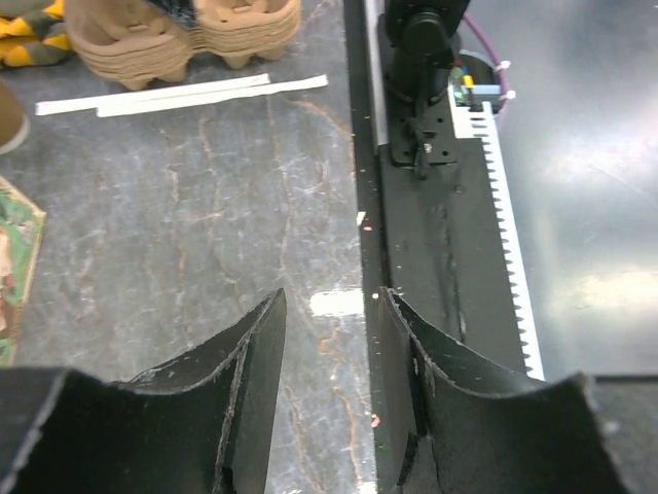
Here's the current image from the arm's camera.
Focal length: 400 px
Q: side-to-side offset of the brown moulded-pulp cup tray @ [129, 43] from fingertips
Use inches. No need to be exact. Use a full sentence.
A: The left/right displacement of the brown moulded-pulp cup tray relative to the tool tip is 7 inches left.
Q: Tell me the along-axis distance from the gripper's tips to the brown moulded-pulp cup tray. Use inches. No need to be exact. Use a full sentence.
A: For the fingertips to be even with the brown moulded-pulp cup tray, the arm must advance 11 inches.
